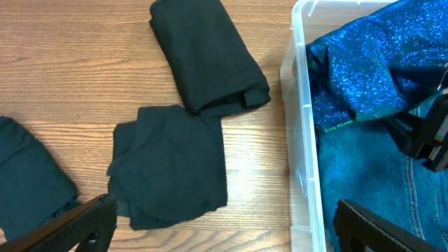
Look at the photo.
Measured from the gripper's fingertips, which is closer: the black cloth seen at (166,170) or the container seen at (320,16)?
the black cloth
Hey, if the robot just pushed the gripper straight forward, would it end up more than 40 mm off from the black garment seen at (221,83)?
nope
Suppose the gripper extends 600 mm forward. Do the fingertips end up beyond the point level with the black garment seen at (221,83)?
yep
